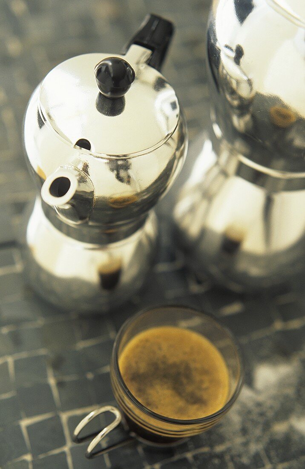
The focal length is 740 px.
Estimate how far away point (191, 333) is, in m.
0.397
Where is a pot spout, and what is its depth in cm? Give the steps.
Pixel: (69, 194)
Opposite edges: (56, 170), (85, 221)
Size in the image = √((85 - 56)² + (221 - 170)²) = 59 px
Physical size ≈ 2.6 cm
Distance = focal length · physical size / size in the image = 740 · 2.6 / 59 = 32.6 cm
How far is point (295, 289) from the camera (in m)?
0.462
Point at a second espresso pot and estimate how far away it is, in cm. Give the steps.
Pixel: (102, 169)
Opposite edges: (73, 308), (151, 15)
Size in the image = √((151 - 73)² + (308 - 15)²) = 303 px
Physical size ≈ 14.0 cm
Distance = focal length · physical size / size in the image = 740 · 14.0 / 303 = 34.2 cm
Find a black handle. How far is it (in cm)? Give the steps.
Pixel: (154, 38)
Opposite edges: (152, 66), (155, 14)
Size in the image = √((155 - 152)² + (66 - 14)²) = 52 px
Physical size ≈ 2.6 cm
Distance = focal length · physical size / size in the image = 740 · 2.6 / 52 = 37.0 cm
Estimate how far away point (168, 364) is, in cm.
38.2
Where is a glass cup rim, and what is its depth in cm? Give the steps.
Pixel: (148, 410)
Opposite edges: (116, 336), (236, 398)
Size in the image = √((236 - 116)² + (398 - 336)²) = 135 px
Physical size ≈ 6.6 cm
Distance = focal length · physical size / size in the image = 740 · 6.6 / 135 = 36.2 cm
